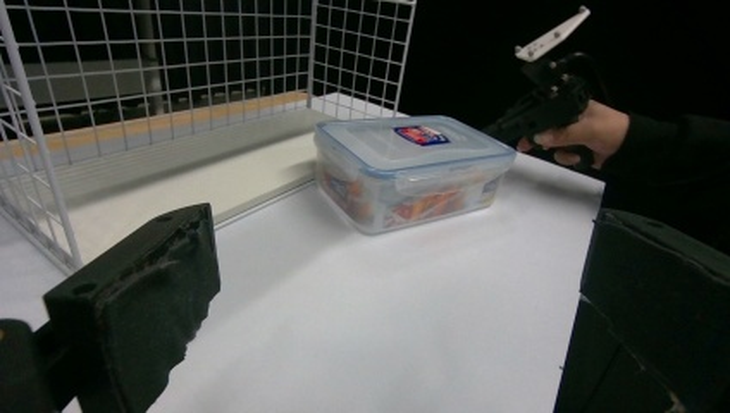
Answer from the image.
At which pixel can you see the food box, and how far away, in cm? Write "missing" for anything that's not in the picture.
(410, 169), 32.0 centimeters
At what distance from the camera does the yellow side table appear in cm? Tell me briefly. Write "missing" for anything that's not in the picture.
missing
Depth of point (224, 332) from the viewer in cm? Tell me briefly.
Its depth is about 23.0 centimeters.
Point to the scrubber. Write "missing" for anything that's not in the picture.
missing
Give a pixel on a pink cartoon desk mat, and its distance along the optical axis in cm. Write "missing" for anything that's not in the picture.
missing
Could you check if point (479, 145) is closer to the camera than 20 centimeters?
no
